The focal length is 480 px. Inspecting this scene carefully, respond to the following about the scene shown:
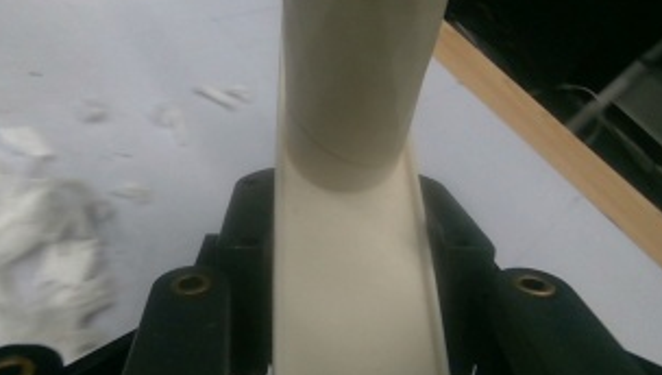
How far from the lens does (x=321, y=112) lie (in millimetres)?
88

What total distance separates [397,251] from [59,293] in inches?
5.97

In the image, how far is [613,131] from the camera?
1.510 m

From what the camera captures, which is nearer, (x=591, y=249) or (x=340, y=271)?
(x=340, y=271)

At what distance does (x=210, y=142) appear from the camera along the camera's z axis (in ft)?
0.820

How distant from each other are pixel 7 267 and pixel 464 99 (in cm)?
31.2

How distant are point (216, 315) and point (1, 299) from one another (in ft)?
0.495

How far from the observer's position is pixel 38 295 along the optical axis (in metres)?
0.173

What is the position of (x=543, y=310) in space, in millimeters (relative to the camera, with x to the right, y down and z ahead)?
(29, 17, 68)

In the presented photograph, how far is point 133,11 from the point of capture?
0.290 meters

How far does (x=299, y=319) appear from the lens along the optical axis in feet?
0.249

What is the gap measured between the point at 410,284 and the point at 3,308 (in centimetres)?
16.2

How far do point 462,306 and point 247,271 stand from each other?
3.7 centimetres

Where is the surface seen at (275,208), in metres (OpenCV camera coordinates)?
(-0.011, 0.004, 0.090)

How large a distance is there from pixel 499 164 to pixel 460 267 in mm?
270

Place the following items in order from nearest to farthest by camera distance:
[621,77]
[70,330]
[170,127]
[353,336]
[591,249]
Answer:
[353,336] → [70,330] → [170,127] → [591,249] → [621,77]

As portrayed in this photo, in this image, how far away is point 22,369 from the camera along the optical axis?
5.7 cm

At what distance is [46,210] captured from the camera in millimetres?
194

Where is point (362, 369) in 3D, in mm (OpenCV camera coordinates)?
(5, 27, 71)

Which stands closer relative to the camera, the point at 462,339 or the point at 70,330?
the point at 462,339

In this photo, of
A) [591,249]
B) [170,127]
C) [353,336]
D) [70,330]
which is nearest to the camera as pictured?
[353,336]

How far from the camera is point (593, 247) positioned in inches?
12.44

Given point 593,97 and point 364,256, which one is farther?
point 593,97
